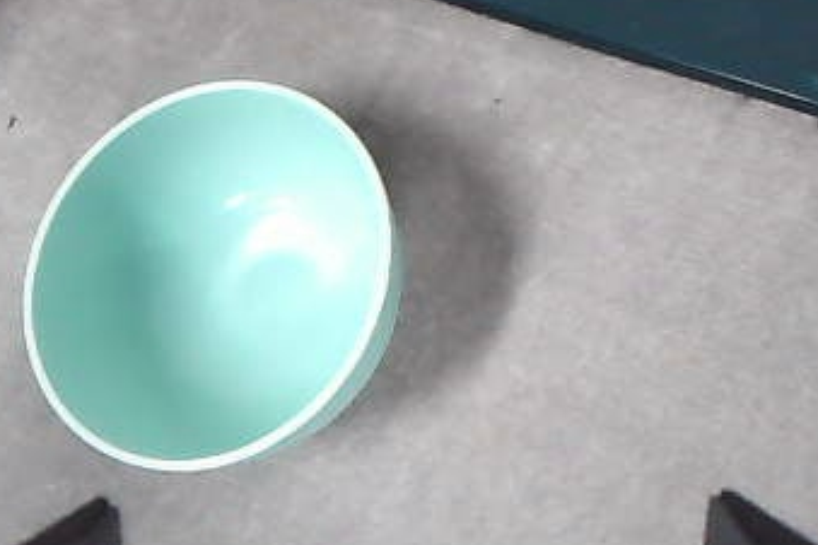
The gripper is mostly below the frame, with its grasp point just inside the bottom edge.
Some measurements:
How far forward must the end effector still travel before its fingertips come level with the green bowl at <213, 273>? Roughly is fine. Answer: 24 centimetres.
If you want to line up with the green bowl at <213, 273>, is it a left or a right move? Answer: left
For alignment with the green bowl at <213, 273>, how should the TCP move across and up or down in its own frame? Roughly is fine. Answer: 7 centimetres left, 6 centimetres down.
